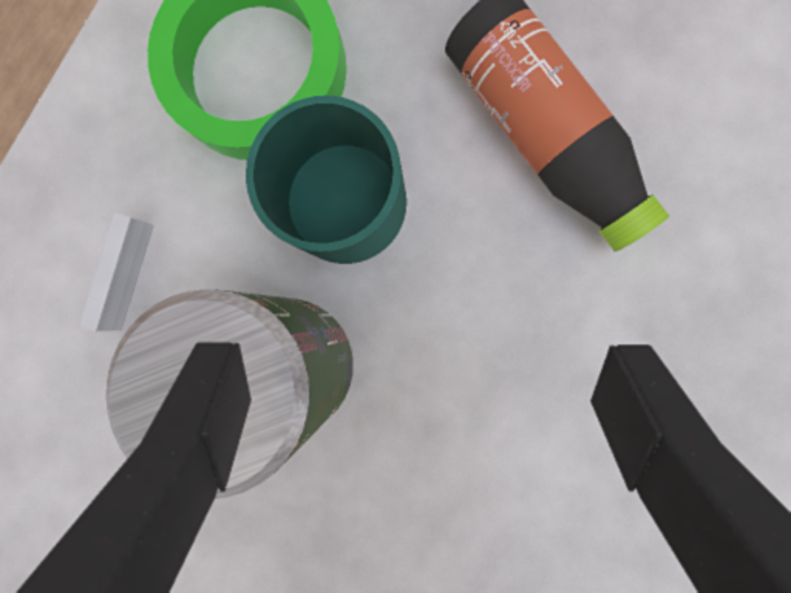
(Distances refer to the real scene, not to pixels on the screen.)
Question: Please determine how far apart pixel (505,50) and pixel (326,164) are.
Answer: 4.3 inches

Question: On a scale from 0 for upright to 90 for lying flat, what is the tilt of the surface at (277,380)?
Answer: 90 deg

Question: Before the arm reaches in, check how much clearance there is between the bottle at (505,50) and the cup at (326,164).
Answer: 2.1 inches

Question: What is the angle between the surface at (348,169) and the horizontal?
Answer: 0 deg

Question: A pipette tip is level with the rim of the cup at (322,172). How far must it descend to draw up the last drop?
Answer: 2.2 inches

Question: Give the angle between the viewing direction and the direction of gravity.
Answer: 5 deg

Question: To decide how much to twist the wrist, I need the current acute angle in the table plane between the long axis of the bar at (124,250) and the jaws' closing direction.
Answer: 74 deg

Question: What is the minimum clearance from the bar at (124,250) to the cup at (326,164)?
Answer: 3.1 inches

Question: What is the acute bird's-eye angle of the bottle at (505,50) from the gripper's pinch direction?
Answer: 54 deg

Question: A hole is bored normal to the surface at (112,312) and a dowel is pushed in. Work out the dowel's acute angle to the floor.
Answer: 0 deg

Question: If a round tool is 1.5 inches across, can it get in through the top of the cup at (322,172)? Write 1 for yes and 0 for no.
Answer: 1

